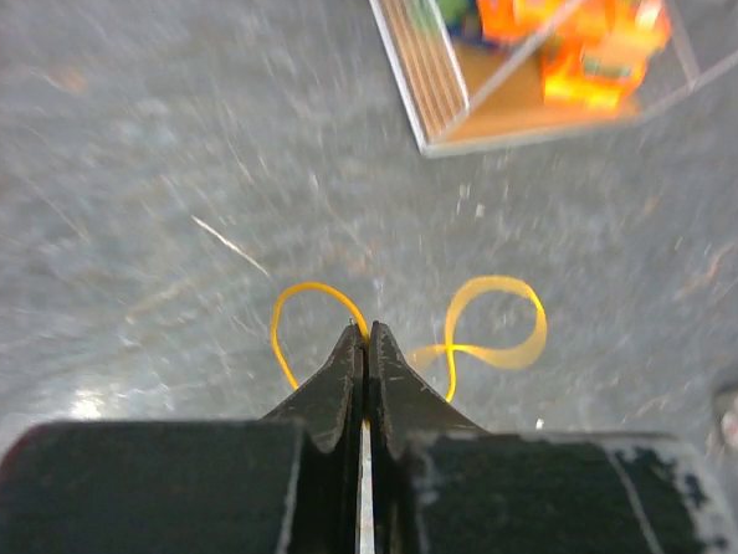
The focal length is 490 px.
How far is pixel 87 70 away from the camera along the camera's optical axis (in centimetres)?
36.3

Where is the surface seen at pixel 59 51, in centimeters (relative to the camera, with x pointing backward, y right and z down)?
(-35.9, -23.0, -16.7)

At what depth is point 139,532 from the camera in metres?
0.030

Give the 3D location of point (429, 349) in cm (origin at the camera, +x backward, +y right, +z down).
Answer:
(-41.3, 5.1, 6.2)

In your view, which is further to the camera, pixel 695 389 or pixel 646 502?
pixel 695 389

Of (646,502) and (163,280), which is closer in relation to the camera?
(646,502)

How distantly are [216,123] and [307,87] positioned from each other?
0.289ft

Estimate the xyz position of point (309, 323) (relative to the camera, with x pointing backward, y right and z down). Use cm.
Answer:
(-38.2, -4.6, 3.6)

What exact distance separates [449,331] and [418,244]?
0.081 m

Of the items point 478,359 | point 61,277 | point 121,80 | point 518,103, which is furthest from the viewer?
point 518,103

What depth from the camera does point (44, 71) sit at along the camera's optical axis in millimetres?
353

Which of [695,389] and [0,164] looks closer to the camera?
[0,164]

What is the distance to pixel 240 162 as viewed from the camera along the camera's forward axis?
0.390m

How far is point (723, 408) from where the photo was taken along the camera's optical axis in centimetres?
50.8

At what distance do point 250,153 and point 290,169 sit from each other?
0.034m

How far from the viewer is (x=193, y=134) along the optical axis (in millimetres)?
381

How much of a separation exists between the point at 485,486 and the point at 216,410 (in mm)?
345

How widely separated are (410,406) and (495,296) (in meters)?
0.377

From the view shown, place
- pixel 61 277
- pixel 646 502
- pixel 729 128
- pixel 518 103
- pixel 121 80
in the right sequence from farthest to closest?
1. pixel 729 128
2. pixel 518 103
3. pixel 121 80
4. pixel 61 277
5. pixel 646 502

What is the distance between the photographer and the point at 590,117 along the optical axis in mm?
529

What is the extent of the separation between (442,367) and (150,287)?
0.782 feet

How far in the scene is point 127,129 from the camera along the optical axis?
364 millimetres

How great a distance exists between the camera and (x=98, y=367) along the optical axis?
32.6cm
